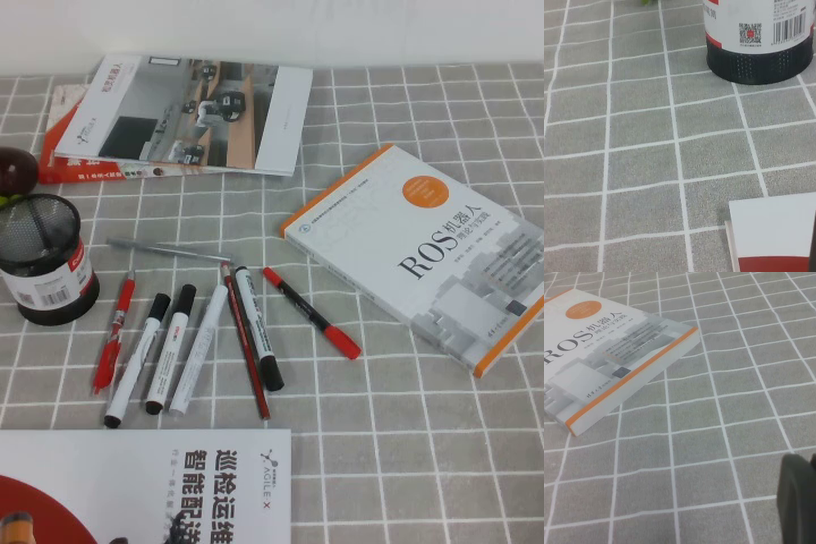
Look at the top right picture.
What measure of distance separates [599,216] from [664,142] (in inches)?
2.78

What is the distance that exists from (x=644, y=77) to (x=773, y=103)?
10.7cm

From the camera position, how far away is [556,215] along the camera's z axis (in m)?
0.299

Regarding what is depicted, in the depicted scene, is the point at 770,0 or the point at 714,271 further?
the point at 770,0

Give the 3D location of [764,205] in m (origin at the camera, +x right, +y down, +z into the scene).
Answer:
(0.047, 0.039, 0.281)

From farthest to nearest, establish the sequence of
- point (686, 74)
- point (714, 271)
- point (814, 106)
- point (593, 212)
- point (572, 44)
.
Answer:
point (572, 44), point (686, 74), point (814, 106), point (593, 212), point (714, 271)

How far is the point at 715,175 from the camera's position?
307 millimetres

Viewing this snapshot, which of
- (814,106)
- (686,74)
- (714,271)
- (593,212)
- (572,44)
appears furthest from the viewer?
(572,44)

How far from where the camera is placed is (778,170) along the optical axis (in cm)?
30.4

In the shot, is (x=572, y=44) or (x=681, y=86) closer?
(x=681, y=86)

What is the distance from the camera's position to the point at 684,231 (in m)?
0.278

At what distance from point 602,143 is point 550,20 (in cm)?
20.8

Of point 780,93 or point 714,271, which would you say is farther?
point 780,93

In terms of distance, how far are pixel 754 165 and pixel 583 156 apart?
11.5 cm

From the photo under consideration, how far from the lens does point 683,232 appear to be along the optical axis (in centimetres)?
27.7

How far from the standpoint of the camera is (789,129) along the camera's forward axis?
33.1 cm

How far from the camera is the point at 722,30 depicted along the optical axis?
13.79 inches

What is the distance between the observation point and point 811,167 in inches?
11.91

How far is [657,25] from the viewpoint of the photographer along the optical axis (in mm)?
458

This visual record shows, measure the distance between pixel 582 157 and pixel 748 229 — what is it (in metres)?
0.127

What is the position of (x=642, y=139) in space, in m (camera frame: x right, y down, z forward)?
(-0.026, 0.003, 0.340)

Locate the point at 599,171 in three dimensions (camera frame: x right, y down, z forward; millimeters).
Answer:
(-53, 23, 323)
